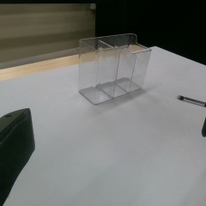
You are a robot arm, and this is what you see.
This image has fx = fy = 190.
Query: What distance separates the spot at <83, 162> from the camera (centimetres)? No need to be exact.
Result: Around 23 centimetres.
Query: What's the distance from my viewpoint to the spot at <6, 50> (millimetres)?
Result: Approximately 1379 millimetres.
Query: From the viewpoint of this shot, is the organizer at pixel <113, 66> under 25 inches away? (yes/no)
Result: yes
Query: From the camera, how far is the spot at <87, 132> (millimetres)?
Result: Depth: 274 millimetres.
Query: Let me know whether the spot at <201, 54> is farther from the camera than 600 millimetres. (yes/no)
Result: yes
